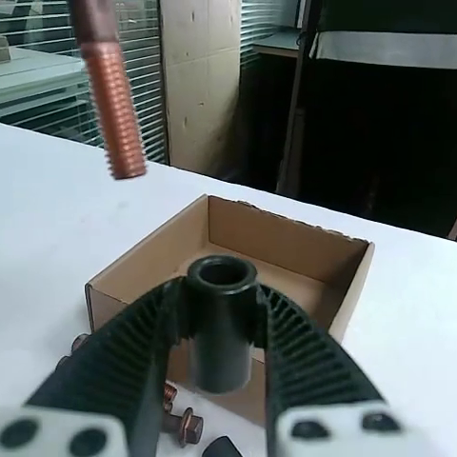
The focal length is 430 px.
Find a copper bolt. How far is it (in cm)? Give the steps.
Pixel: (186, 426)
Endpoints: (165, 431), (202, 423)
Size in the image = √((202 − 165)² + (431 − 423)²) = 38 px
Real size ≈ 2.1 cm
Depth = focal length × real size / size in the image = 430 × 2.1 / 38 = 23.8 cm
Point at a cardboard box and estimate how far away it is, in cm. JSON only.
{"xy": [317, 266], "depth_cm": 36.1}
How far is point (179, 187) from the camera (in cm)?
51.5
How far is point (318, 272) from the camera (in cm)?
36.4
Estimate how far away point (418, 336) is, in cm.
32.2
